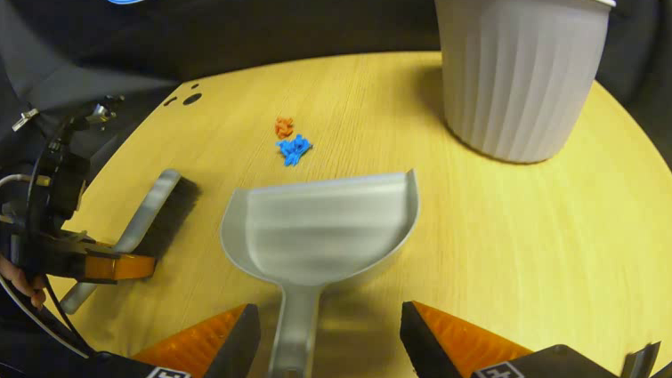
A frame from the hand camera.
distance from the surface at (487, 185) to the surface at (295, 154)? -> 24.5 cm
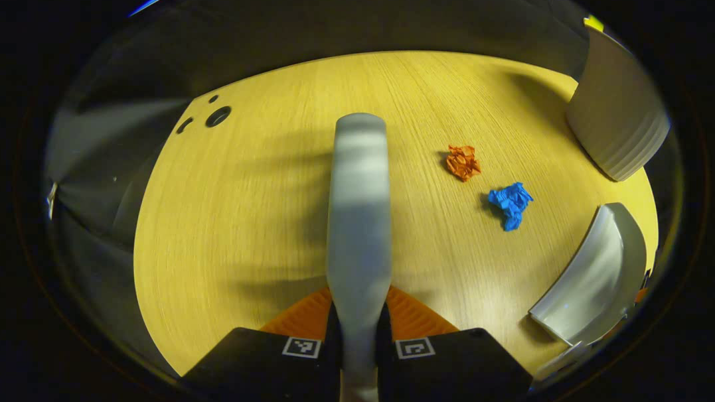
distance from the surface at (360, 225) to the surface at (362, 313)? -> 5.6 cm
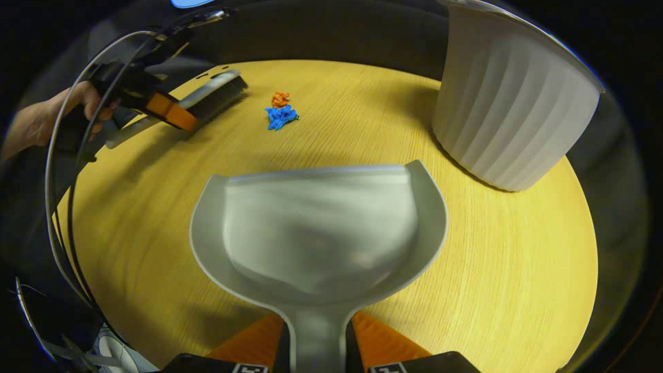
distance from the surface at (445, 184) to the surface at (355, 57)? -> 44.3 cm
